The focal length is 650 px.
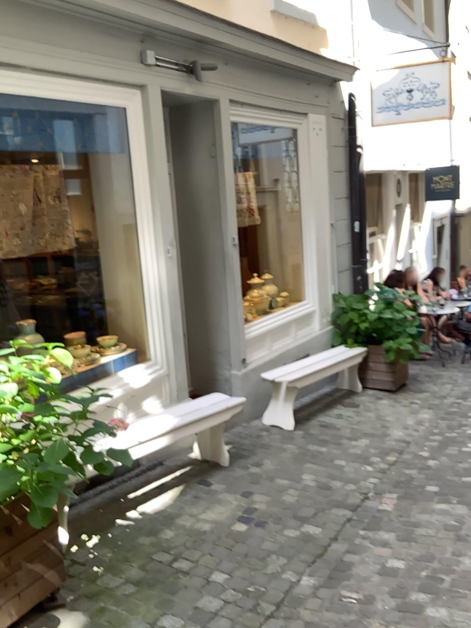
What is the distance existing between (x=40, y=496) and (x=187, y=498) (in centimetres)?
187

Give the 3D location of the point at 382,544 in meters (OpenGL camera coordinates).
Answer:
(0.77, -1.19, -3.39)

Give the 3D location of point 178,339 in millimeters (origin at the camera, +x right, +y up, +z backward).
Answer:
(-422, -188, -4777)

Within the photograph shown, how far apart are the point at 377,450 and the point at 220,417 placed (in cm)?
137

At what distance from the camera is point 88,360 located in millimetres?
4287

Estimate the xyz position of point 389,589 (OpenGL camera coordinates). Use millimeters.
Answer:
(687, -1232, -2926)

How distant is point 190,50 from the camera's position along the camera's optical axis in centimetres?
474

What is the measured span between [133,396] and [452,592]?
229 cm

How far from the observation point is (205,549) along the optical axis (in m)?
3.31

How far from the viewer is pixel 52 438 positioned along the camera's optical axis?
2466 mm

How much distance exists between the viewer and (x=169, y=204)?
473cm

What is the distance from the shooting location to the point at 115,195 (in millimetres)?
4603

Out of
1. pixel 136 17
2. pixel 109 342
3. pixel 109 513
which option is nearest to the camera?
pixel 109 513

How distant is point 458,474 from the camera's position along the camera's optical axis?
4.38 m

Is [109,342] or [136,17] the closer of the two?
[136,17]

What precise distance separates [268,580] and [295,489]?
3.80 feet

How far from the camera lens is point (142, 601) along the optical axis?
280cm

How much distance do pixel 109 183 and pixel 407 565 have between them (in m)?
3.13

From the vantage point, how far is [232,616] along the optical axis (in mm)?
2721

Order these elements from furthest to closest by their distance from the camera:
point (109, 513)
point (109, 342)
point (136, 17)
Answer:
point (109, 342)
point (136, 17)
point (109, 513)

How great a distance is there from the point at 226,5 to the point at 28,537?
13.2 feet

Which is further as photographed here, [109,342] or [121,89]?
[109,342]
